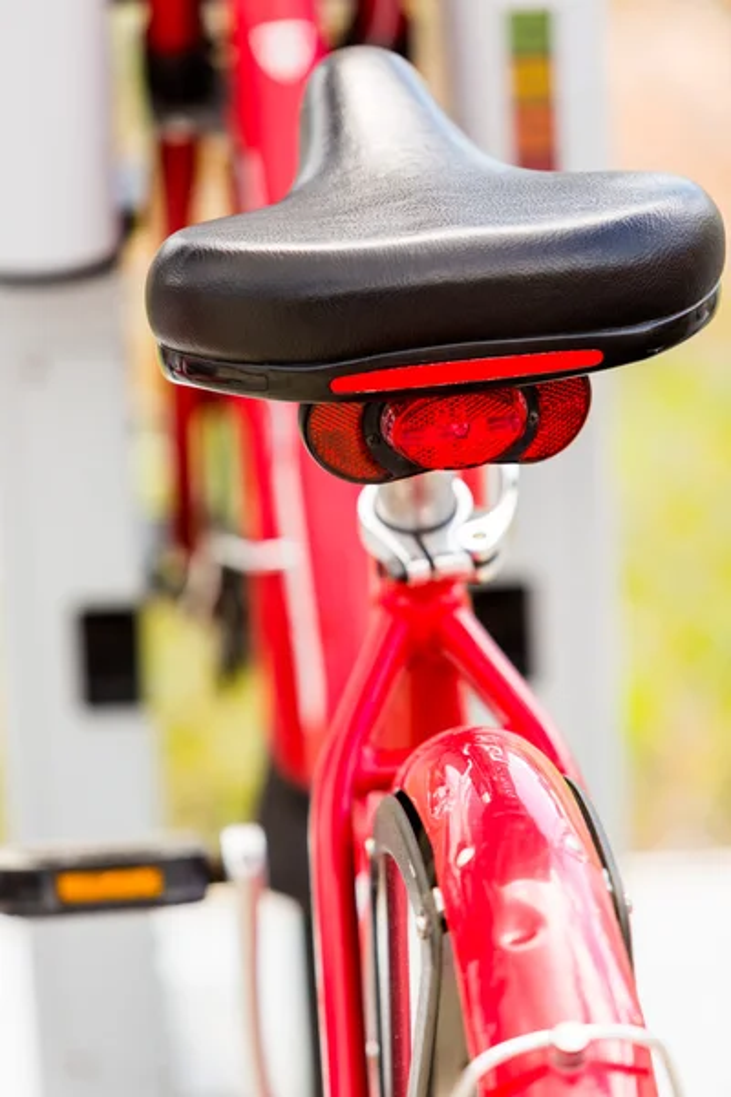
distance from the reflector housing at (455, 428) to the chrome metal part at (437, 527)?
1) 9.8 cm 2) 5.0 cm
1
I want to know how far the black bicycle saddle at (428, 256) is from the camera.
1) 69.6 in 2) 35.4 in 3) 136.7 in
2
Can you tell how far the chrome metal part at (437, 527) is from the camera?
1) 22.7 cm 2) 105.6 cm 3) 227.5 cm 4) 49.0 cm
2
